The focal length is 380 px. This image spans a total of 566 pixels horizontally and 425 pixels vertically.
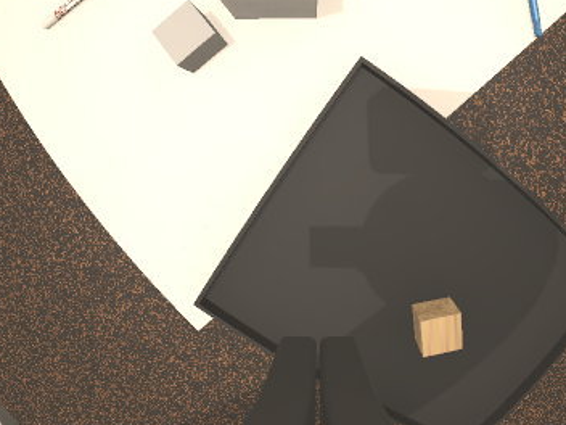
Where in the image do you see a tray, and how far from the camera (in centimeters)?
(402, 245), 21.7 centimeters

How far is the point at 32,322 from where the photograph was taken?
0.27 meters

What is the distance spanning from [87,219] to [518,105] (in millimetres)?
295

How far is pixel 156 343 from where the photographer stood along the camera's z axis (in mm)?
256

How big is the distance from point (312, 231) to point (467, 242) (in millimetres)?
95

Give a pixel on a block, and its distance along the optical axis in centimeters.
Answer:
[188, 37], 18.6 centimeters

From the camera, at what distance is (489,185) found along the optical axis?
8.02 inches

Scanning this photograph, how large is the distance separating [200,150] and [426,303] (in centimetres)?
16.8

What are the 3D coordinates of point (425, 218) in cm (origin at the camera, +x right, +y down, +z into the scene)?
(8.4, 0.3, 21.2)

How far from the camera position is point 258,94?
0.701 ft

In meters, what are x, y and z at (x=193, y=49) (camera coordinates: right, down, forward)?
(-0.049, -0.087, 0.186)

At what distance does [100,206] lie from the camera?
0.24 m

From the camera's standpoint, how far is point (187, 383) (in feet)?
0.85

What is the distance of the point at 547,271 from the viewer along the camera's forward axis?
20.8 centimetres

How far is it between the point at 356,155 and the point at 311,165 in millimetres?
26

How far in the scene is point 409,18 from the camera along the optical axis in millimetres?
194

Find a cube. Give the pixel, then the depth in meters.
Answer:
(438, 325), 0.198 meters
